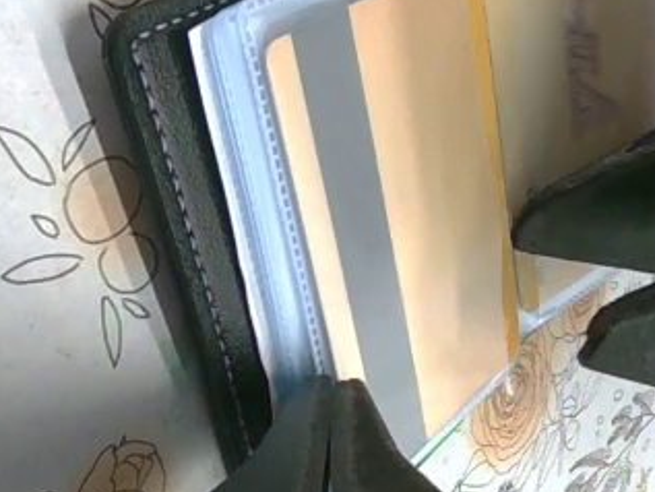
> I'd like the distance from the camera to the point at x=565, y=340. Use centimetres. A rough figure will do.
~23 centimetres.
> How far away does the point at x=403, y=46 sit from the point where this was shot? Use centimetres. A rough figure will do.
~15 centimetres.
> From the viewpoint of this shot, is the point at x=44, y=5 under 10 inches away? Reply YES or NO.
YES.
